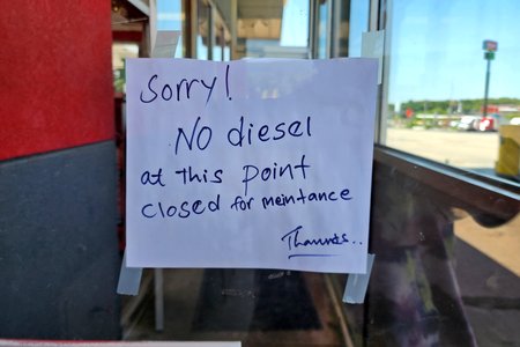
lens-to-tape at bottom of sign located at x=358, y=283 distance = 0.712 meters.
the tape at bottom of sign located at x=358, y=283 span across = 0.022 meters.
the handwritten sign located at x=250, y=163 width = 0.257 meters.
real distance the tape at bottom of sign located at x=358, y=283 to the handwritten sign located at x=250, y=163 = 0.179 meters.
